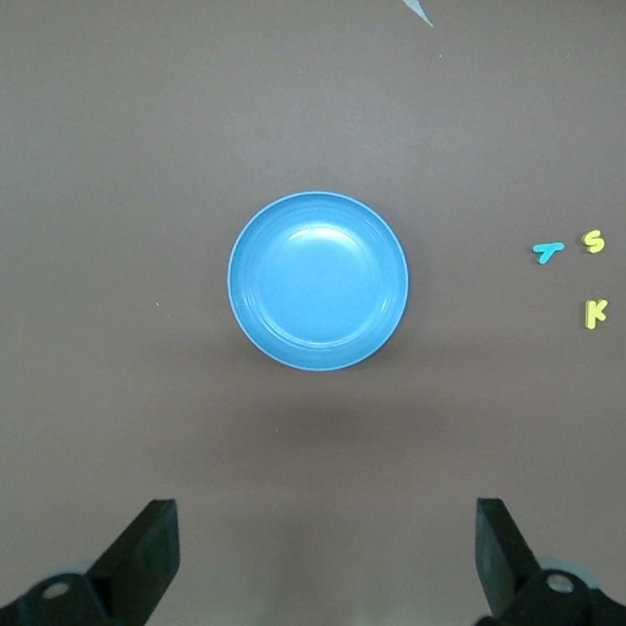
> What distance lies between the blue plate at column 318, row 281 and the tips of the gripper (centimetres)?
Approx. 42 centimetres
